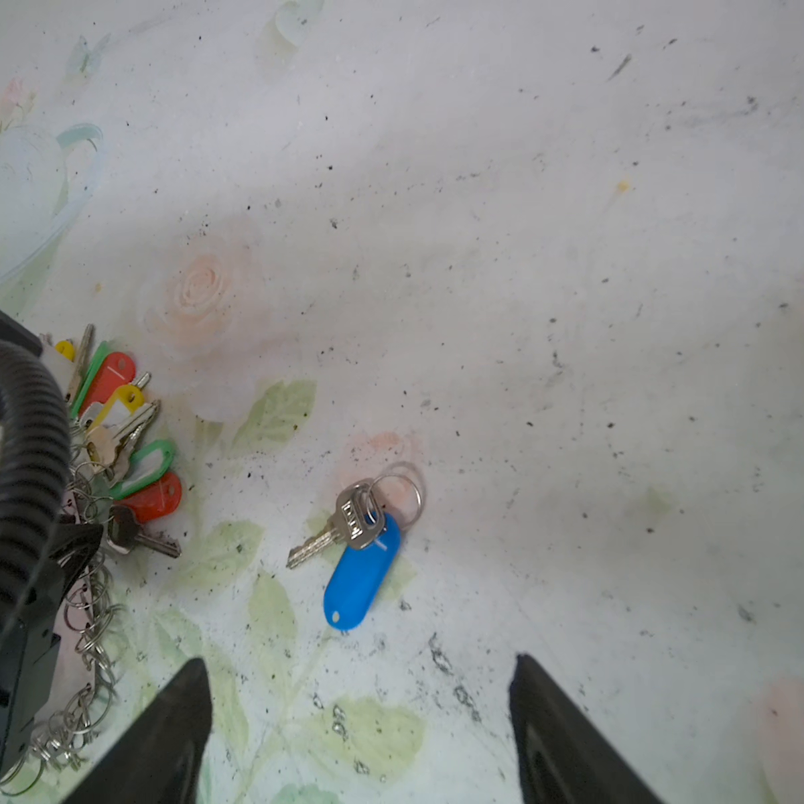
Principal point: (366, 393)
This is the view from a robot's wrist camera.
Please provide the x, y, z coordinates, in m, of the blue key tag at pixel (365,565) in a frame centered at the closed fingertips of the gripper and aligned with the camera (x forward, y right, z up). (0.092, 0.004, -0.004)
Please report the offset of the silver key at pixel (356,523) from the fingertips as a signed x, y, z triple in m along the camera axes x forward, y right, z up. (0.102, 0.000, 0.010)
